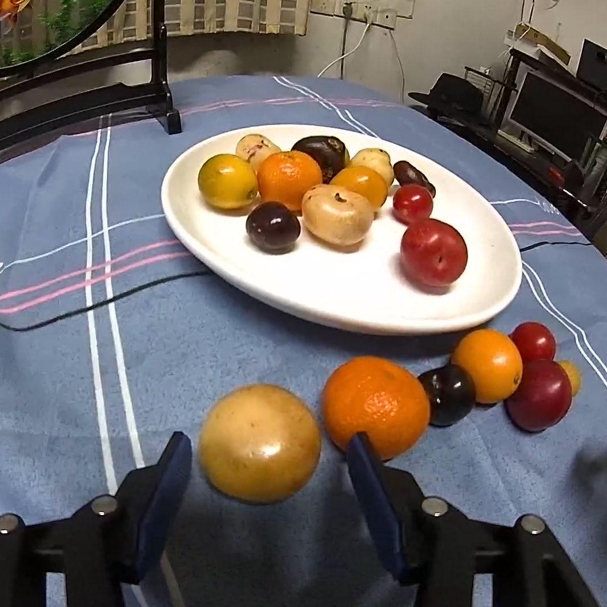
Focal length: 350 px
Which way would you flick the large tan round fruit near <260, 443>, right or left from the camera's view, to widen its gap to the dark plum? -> left
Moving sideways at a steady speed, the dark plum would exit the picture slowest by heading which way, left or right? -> left
